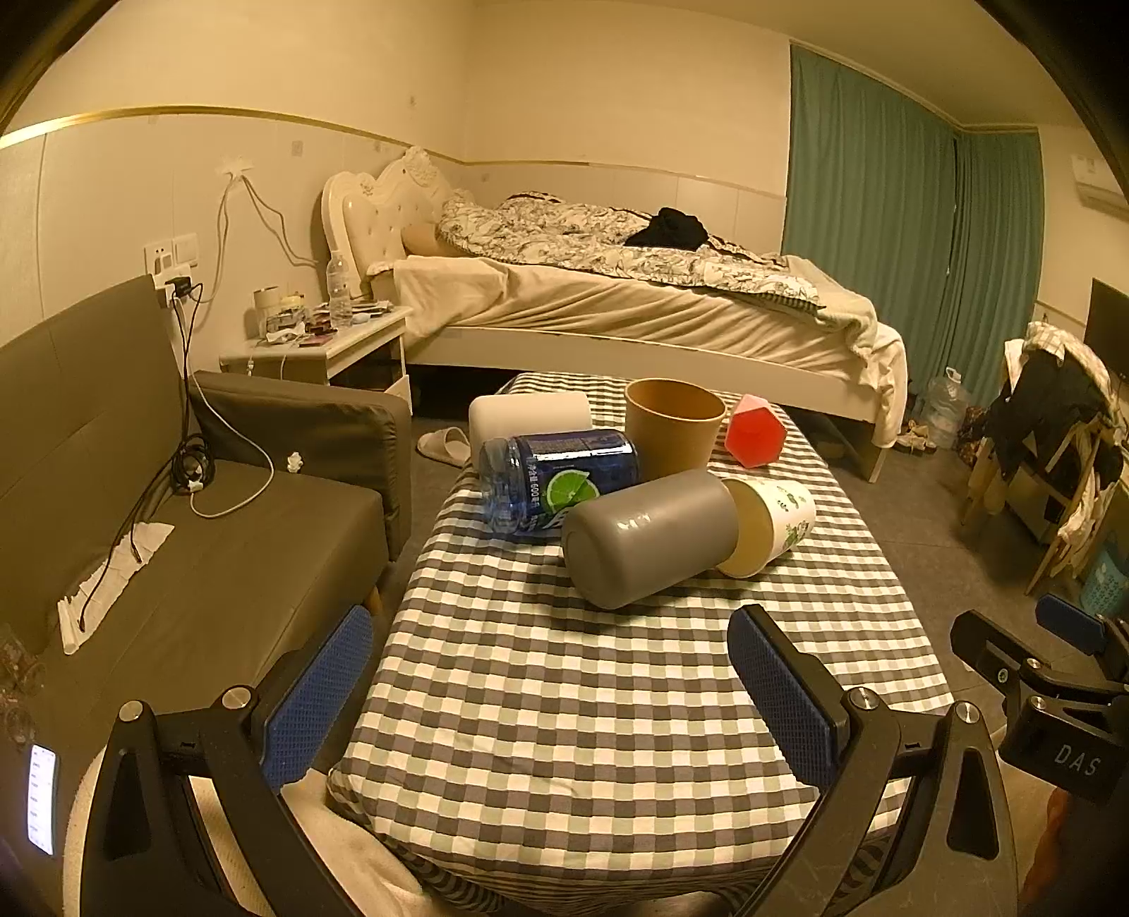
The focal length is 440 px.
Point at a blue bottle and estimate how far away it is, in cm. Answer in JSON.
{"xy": [538, 475], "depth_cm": 29.2}
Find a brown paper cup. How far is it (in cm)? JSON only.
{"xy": [679, 422], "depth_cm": 31.1}
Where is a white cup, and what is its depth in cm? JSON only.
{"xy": [774, 511], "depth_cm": 26.2}
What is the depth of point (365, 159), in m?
1.26
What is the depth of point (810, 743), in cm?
6.2
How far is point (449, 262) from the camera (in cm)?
131.2
